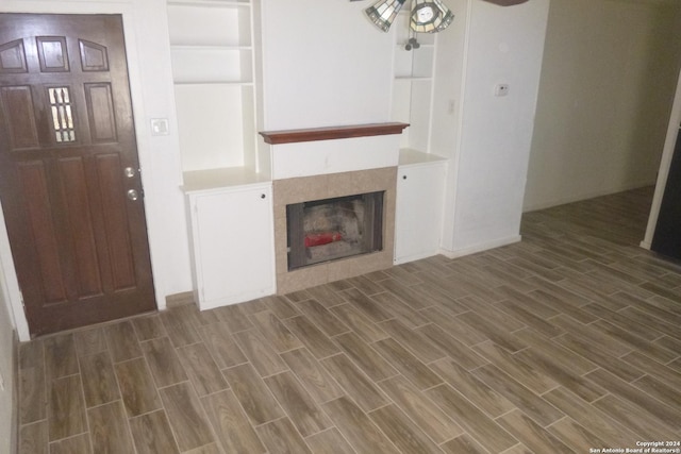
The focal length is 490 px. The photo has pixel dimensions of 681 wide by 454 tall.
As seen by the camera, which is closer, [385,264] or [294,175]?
[294,175]

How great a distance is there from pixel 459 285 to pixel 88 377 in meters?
2.72

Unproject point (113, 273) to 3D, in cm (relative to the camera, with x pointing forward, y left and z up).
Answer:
(339, 156, -32)

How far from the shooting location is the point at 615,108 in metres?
6.25

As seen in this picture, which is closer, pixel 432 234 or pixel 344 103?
pixel 344 103

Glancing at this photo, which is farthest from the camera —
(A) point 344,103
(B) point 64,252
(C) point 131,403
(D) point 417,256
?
(D) point 417,256

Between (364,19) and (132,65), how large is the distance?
1.69 metres

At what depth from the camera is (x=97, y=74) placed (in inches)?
119

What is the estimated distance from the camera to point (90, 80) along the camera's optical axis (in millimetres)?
3000

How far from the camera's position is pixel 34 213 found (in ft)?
10.00

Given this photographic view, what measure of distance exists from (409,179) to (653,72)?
4.43m

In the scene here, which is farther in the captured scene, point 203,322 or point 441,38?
point 441,38

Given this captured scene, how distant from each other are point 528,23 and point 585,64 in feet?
6.47

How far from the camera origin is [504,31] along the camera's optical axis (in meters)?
4.09

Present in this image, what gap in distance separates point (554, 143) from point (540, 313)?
296cm

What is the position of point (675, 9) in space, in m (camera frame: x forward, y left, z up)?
(6.16, -4.19, 2.73)

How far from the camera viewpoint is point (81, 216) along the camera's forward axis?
318cm

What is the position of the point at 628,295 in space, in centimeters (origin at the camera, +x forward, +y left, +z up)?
(385, -225, -53)

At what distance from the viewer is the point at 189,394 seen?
2703 millimetres

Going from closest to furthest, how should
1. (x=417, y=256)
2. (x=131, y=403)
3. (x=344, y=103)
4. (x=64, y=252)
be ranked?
(x=131, y=403), (x=64, y=252), (x=344, y=103), (x=417, y=256)

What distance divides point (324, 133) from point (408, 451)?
87.3 inches

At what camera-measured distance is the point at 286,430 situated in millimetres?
2459

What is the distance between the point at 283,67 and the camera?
3.48 metres
